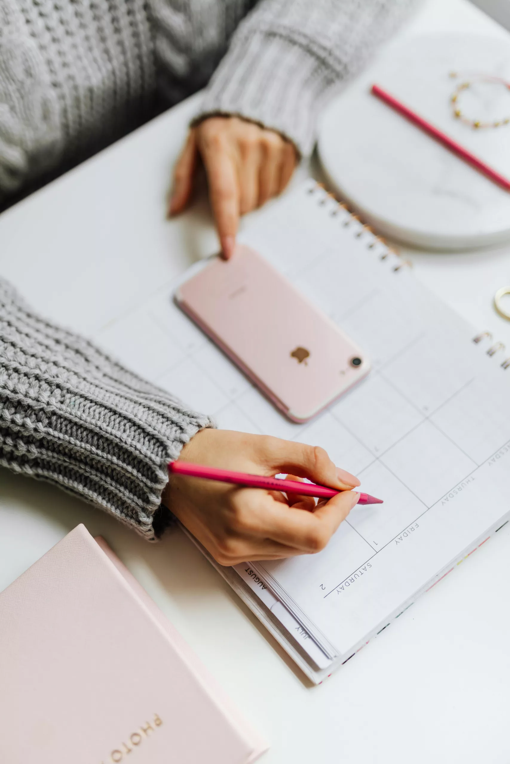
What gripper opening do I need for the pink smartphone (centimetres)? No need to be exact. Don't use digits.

Six centimetres.

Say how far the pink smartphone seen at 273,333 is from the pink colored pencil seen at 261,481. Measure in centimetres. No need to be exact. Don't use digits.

Twelve centimetres.

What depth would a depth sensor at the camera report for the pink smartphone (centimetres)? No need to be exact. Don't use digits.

Fifty centimetres.

